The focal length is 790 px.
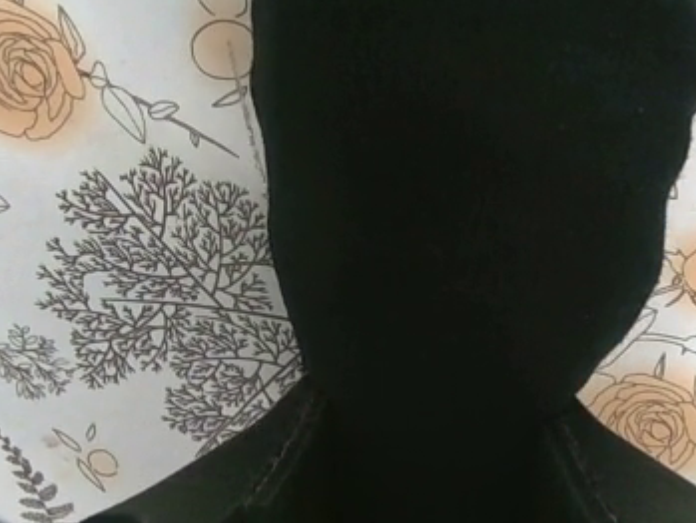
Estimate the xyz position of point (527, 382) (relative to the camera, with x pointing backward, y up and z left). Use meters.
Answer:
(-0.102, -0.016, -0.024)

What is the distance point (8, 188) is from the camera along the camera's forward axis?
0.17 metres

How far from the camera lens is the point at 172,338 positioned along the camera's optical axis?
0.573 feet

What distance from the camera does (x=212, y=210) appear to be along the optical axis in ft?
0.53

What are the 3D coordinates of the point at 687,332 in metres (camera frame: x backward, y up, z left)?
(-0.152, -0.014, -0.069)

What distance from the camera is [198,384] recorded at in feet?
0.58

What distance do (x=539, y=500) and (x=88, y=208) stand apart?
0.355 ft

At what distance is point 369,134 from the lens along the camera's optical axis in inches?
3.94

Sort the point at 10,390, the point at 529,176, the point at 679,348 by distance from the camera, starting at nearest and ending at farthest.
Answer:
1. the point at 529,176
2. the point at 679,348
3. the point at 10,390

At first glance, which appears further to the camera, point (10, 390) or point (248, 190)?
point (10, 390)

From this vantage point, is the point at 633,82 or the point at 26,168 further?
the point at 26,168

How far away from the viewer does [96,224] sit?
0.551ft

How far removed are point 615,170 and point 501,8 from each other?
2.4 cm

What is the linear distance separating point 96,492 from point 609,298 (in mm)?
143

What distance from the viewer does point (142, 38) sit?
15.2cm

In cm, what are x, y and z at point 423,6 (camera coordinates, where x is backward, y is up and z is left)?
(-9.3, 3.0, -0.9)

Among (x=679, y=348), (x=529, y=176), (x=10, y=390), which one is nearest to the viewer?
(x=529, y=176)

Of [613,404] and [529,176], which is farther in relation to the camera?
[613,404]

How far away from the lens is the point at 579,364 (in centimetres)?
10.3

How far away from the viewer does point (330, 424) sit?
11.8 cm

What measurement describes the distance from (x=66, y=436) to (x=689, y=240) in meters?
0.14

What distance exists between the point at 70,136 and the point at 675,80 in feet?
0.38
